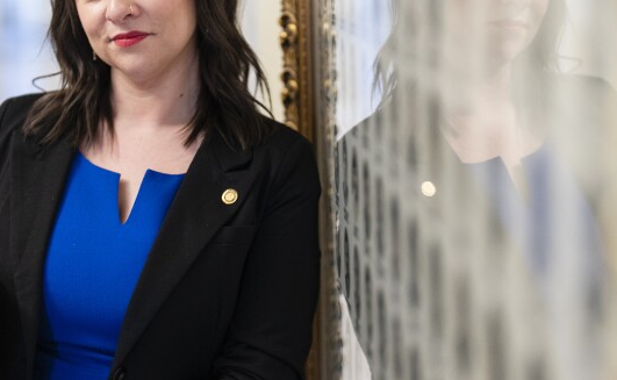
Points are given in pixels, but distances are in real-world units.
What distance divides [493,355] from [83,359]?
804mm

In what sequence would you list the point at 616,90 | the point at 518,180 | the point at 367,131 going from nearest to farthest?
the point at 616,90 < the point at 518,180 < the point at 367,131

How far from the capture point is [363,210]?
150 centimetres

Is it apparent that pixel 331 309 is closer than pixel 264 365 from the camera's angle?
No

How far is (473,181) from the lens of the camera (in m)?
0.99

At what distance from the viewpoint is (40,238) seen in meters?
1.56

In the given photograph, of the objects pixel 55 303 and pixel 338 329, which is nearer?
pixel 55 303

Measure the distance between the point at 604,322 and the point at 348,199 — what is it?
2.93 feet

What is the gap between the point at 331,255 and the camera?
6.18 ft

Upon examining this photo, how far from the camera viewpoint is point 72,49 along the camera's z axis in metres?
1.73

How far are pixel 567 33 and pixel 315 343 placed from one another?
144cm

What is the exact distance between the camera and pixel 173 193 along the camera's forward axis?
1.60 meters

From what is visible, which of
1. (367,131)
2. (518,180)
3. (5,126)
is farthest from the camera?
(5,126)

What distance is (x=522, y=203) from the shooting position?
88 cm

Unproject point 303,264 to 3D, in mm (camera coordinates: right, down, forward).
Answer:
(-7, 107, 1555)

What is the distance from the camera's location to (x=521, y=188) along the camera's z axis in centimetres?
88

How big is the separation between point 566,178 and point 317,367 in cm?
139

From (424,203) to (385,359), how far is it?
0.32m

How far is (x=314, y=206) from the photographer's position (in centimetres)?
161

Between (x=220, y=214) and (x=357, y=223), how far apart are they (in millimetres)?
197

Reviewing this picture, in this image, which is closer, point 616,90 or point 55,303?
point 616,90

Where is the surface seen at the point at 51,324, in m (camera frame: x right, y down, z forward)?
(-0.38, 0.20, 1.57)

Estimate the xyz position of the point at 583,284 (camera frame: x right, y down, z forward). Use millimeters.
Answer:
(194, 66, 778)
